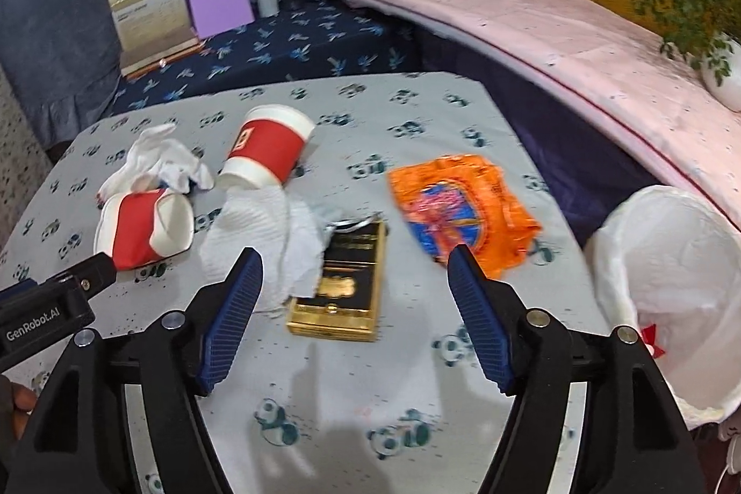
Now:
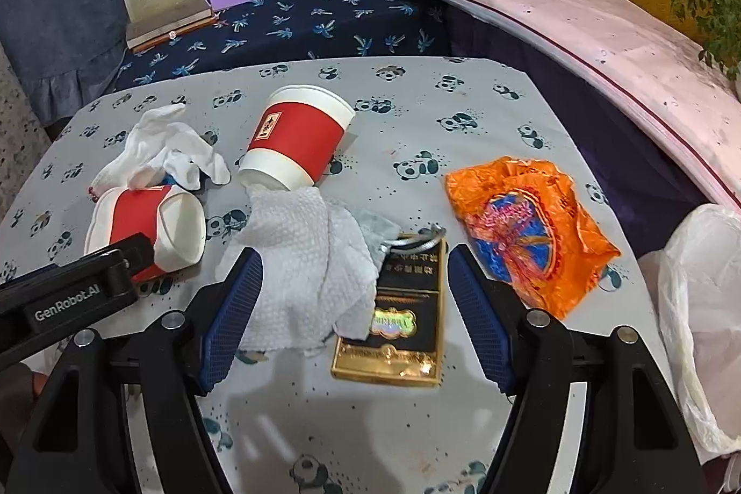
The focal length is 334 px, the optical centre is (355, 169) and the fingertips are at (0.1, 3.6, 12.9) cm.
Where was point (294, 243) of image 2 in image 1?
[258, 226]
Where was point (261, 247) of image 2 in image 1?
[234, 230]
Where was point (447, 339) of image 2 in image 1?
[387, 303]
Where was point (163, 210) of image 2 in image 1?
[159, 207]
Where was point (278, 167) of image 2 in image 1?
[250, 171]
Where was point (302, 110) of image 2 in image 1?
[270, 125]
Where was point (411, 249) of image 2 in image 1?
[350, 228]
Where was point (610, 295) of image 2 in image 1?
[542, 268]
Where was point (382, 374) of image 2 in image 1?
[326, 327]
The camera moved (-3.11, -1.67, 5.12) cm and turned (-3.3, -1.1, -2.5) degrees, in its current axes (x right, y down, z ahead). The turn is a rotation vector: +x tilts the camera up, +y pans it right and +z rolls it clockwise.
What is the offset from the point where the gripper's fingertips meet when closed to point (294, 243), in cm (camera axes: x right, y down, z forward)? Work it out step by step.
Same point in image 1: (258, 226)
Lens distortion: small
With the camera's turn undone = (258, 226) rotated by (3.3, 1.1, 2.5) degrees = (264, 202)
Shift in y = 202 − 243 = -41 px
Pixels from centre = 202 − 169 = 33 px
Depth = (focal length × move down − pixels from centre × move ahead) ÷ shift = (334 × (-1.67) − 33 × 5.12) ÷ (-41) = (-557.78 − 168.96) ÷ (-41) = -726.74 ÷ (-41) = 17.7 cm
Right of the camera ≈ -3.4 cm
Down from the camera ≈ 4.0 cm
From the fingertips = (right, down, depth) − fingertips = (-3.4, 4.0, 17.7) − (0.1, 3.6, 12.9) = (-3.5, 0.4, 4.8) cm
Between the fingers? no
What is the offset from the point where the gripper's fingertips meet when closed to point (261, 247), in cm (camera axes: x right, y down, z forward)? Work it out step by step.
Same point in image 1: (234, 230)
Lens distortion: small
With the camera's turn undone = (234, 230) rotated by (3.3, 1.1, 2.5) degrees = (240, 205)
Shift in y = 205 − 247 = -42 px
Pixels from centre = 205 − 169 = 36 px
Depth = (focal length × move down − pixels from centre × move ahead) ÷ shift = (334 × (-1.67) − 36 × 5.12) ÷ (-42) = (-557.78 − 184.32) ÷ (-42) = -742.1 ÷ (-42) = 17.7 cm
Right of the camera ≈ -5.2 cm
Down from the camera ≈ 4.3 cm
From the fingertips = (right, down, depth) − fingertips = (-5.2, 4.3, 17.7) − (0.1, 3.6, 12.9) = (-5.3, 0.7, 4.8) cm
Between the fingers? no
